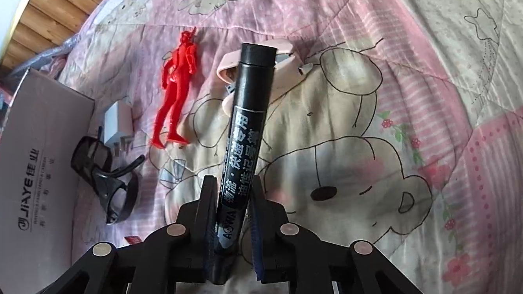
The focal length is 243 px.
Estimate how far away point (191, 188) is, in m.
0.169
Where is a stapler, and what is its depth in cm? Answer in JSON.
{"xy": [286, 79], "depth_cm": 14.6}
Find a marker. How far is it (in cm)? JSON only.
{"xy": [246, 130], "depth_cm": 8.9}
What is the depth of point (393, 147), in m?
0.104
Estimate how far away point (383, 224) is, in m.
0.094
